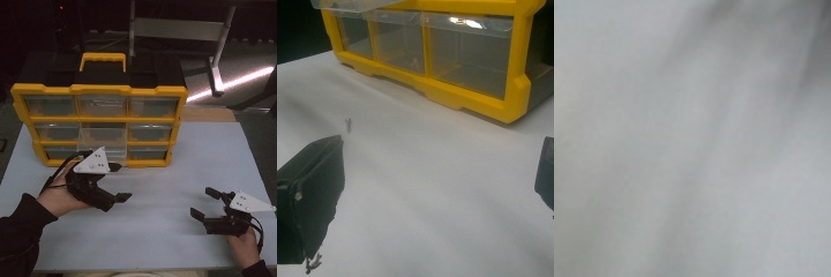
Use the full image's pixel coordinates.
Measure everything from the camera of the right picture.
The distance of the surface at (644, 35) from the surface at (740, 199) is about 13.7 centimeters.
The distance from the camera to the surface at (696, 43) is 36.4 centimeters.
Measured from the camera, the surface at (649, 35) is 36.6 centimeters away.
